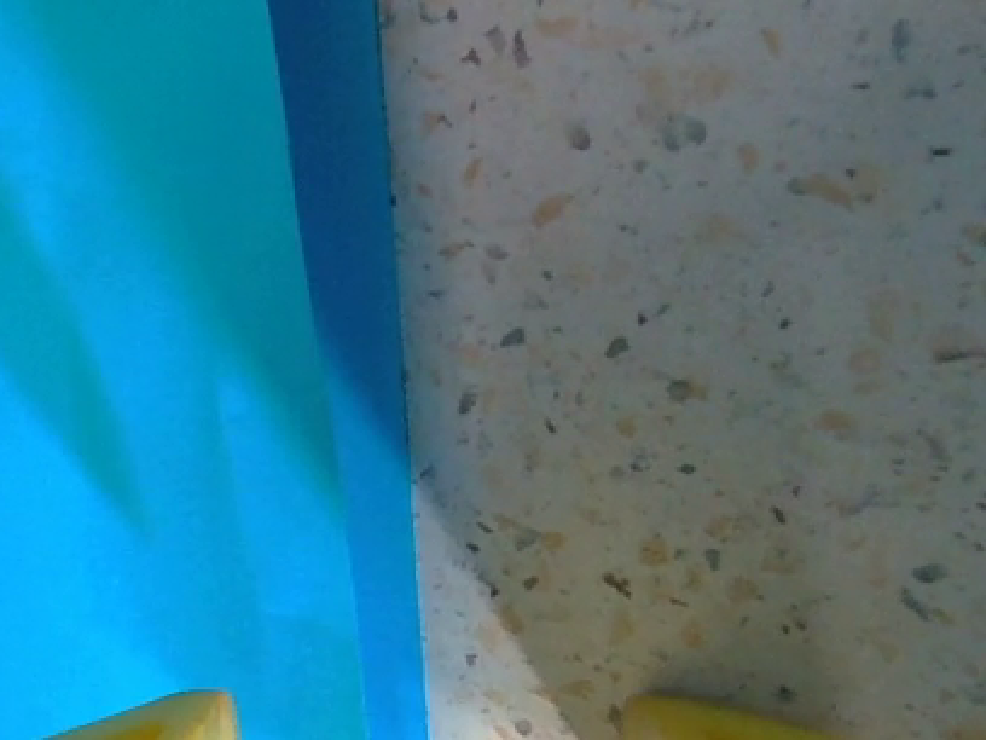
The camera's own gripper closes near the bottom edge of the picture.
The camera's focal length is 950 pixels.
what sideways move puts the gripper in line with the blue sheet near (49, 141)? 4.4 centimeters to the left
What's the forward offset of the blue sheet near (49, 141) from the fingertips along the tool axis? approximately 4.3 centimeters
